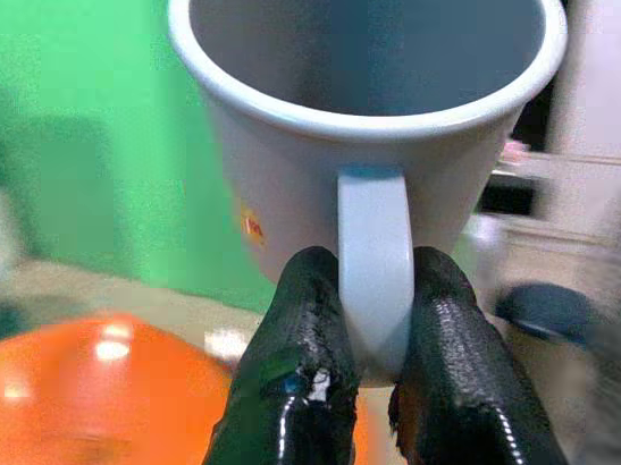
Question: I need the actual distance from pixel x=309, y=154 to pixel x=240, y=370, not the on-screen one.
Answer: Straight line: 3.8 cm.

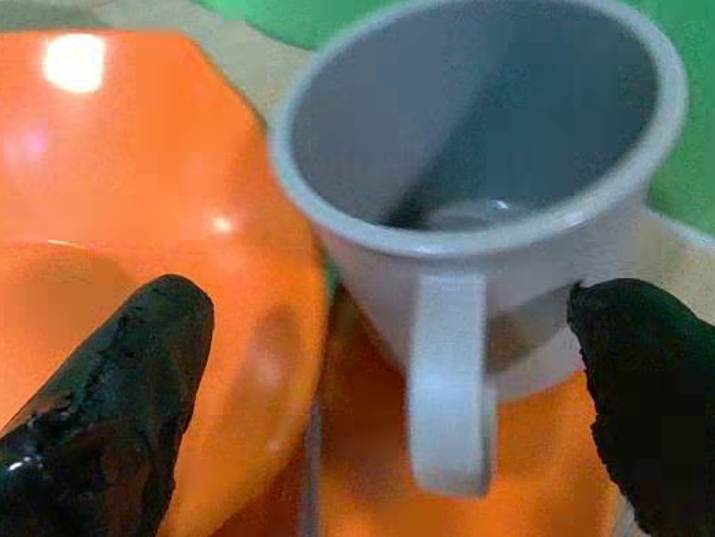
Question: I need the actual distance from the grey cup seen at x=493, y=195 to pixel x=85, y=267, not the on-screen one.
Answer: Straight line: 14.9 cm.

